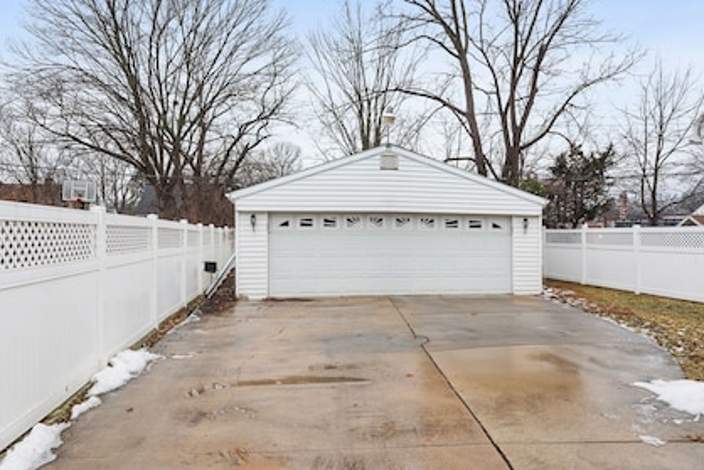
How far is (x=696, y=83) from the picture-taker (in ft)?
80.7

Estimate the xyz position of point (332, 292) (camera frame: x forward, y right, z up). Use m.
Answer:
(12.89, -0.49, -1.38)

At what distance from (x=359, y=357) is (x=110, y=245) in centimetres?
315

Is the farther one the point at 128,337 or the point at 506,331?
the point at 506,331

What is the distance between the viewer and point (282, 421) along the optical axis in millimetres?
4225

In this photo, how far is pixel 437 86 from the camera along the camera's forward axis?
72.0ft

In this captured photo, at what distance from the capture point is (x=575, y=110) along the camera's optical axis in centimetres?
2110

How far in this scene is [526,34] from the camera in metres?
20.4

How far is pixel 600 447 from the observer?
379 cm

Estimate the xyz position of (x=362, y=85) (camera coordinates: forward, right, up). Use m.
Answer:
(26.25, 0.48, 7.25)

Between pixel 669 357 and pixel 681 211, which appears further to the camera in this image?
pixel 681 211

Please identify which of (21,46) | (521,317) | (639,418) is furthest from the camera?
(21,46)

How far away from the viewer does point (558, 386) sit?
17.4 ft

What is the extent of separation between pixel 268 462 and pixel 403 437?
103 centimetres

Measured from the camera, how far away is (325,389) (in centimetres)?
512

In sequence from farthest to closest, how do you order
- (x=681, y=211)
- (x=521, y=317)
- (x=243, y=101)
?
(x=681, y=211)
(x=243, y=101)
(x=521, y=317)

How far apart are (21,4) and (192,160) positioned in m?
8.15

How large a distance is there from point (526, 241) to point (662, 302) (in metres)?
3.18

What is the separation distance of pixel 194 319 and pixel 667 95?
24.8m

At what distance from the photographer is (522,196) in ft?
44.4

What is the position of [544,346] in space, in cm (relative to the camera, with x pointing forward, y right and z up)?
(716, 250, -145)

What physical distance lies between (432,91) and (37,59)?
14.8 m

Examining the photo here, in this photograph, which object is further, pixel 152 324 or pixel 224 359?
pixel 152 324
